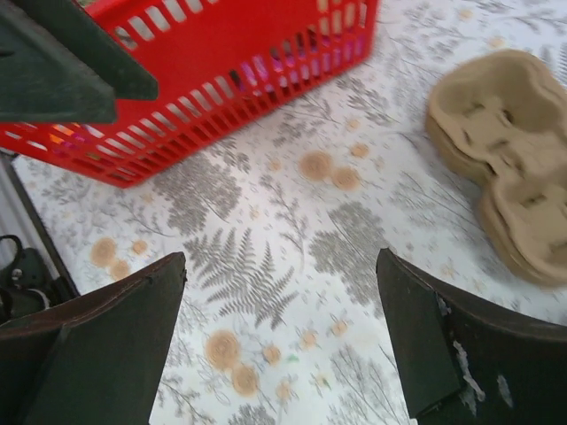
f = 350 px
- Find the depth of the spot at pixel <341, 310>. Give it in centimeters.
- roughly 36.5 cm
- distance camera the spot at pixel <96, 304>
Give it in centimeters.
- roughly 8.9 cm
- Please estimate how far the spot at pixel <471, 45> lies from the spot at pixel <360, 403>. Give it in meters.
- roughly 0.428 m
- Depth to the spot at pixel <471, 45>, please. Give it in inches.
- roughly 16.5 in
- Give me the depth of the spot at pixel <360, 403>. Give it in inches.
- roughly 13.1 in
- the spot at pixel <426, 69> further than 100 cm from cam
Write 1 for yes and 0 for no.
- 0
